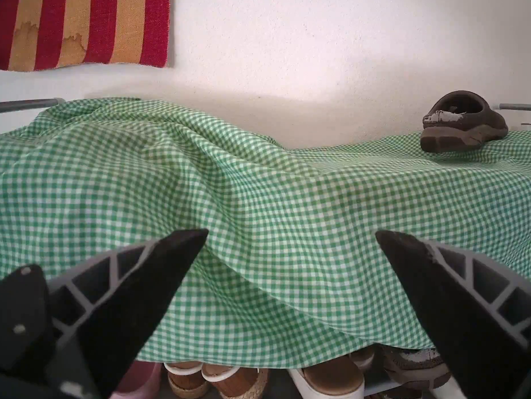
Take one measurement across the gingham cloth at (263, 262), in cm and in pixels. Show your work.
Physical size ≈ 18.1 cm
Edges: (255, 366), (273, 139)
Size in the image = √((273 − 255)² + (366 − 139)²) = 228 px
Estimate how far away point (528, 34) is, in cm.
63.3
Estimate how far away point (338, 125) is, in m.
0.551
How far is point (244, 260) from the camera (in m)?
0.206
